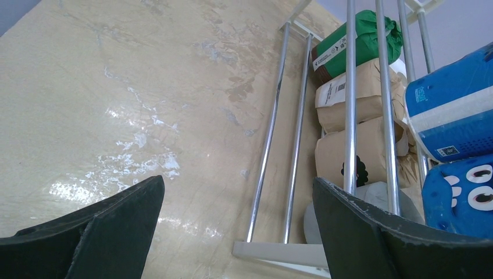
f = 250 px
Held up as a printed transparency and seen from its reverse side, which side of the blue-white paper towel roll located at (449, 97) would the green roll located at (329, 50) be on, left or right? Right.
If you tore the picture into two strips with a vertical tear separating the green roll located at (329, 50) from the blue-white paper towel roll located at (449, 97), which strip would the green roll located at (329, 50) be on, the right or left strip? Left.
